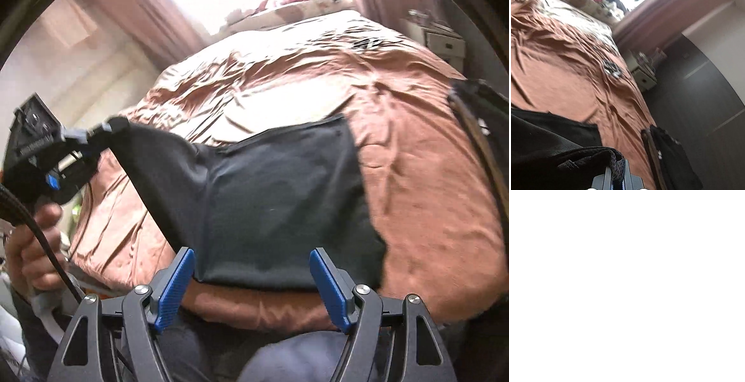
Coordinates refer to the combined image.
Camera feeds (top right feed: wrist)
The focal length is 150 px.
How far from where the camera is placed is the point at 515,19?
1.340 ft

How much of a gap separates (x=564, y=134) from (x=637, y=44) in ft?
5.06

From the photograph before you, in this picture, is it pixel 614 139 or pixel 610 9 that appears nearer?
pixel 614 139

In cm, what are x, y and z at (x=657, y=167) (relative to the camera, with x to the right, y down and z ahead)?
(11.7, 27.0, 49.6)

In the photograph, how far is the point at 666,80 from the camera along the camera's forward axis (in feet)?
5.90

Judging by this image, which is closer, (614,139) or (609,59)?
(614,139)

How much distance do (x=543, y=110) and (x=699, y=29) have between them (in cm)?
211.0

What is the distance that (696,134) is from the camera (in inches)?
53.74

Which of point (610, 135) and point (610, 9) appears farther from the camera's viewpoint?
point (610, 9)

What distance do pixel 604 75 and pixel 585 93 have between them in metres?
0.18

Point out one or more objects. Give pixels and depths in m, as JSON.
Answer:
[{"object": "cloth", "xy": [525, 141], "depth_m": 0.144}, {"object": "dark bag", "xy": [672, 157], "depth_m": 0.542}, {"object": "curtain", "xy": [674, 6], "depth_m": 1.391}]

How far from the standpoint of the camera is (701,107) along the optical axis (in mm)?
1432

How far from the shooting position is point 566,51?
573mm

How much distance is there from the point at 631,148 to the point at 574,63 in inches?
16.49

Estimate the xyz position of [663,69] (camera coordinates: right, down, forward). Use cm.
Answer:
(47.3, -35.6, 188.2)

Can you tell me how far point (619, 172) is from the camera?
9.3cm

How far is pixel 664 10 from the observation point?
4.604 ft

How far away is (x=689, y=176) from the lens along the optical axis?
0.53 m
